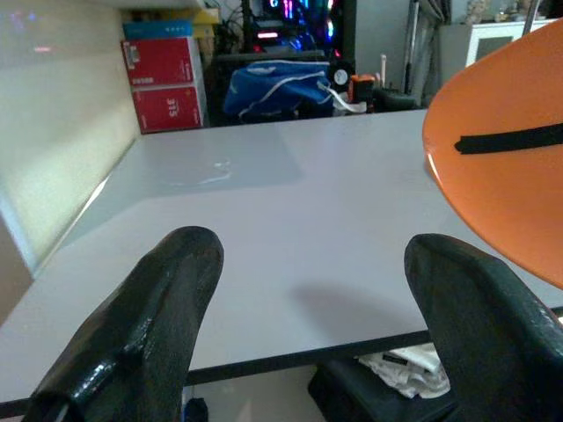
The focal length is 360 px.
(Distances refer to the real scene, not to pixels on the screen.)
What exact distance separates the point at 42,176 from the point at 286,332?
0.959 feet

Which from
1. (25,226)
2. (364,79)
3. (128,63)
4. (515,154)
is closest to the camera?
(515,154)

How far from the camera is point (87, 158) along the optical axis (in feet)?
1.59

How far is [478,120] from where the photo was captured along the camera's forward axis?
25.0 cm

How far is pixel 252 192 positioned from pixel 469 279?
0.41 m

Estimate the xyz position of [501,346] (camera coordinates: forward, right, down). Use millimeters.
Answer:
(63, 38, 24)

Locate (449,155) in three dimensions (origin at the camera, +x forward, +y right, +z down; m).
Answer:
(0.252, 0.116, -0.041)

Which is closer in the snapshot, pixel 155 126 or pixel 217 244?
pixel 217 244

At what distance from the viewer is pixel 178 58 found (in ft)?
2.54

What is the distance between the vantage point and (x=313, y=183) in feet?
1.65

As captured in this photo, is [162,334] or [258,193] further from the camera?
[258,193]

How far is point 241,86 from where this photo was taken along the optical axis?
889 mm

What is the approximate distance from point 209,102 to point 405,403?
2.816ft

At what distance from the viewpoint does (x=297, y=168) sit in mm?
560

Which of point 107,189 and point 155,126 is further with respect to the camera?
point 155,126

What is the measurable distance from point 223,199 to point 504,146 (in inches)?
12.41

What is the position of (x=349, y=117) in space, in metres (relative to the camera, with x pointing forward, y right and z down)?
(0.855, 0.154, -0.227)

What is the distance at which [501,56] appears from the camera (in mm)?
256

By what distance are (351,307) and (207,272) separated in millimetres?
210

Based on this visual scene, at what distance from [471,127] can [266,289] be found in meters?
0.20

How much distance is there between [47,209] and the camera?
0.36 m

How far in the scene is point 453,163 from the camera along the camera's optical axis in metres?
0.25

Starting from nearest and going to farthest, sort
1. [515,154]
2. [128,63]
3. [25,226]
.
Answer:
[515,154], [25,226], [128,63]
